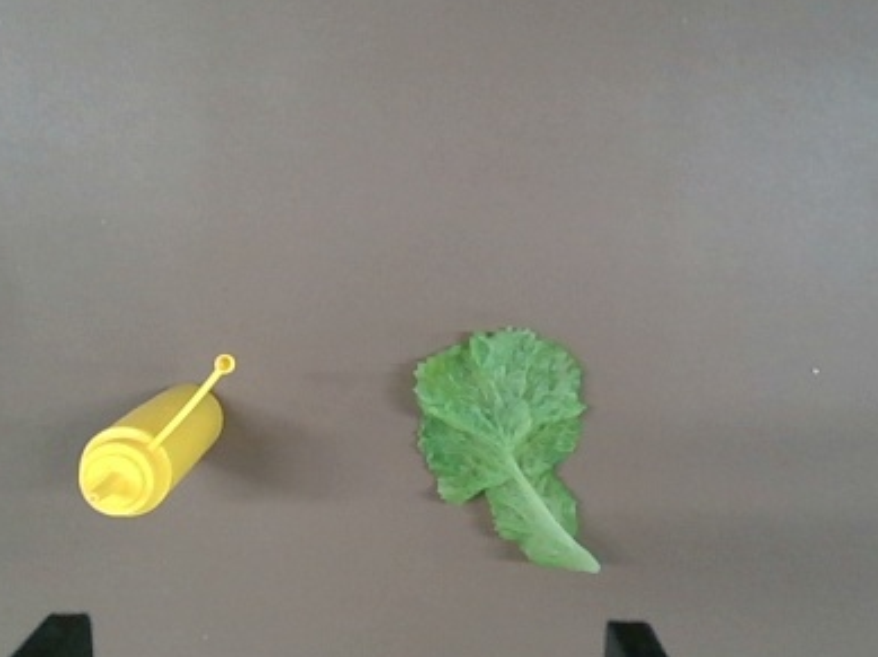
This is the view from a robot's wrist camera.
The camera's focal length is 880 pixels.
Q: Comparing the gripper with the green lettuce leaf, is the gripper the one farther to the right? Write 1 for yes and 0 for no.
A: 0
Q: Which way, right or left, must a person slide the yellow squeeze bottle in this image to put it in line with the gripper?
A: right
Q: Moving forward 300 mm, would the gripper's fingertips go farther than the green lettuce leaf? Write 1 for yes and 0 for no.
A: 0
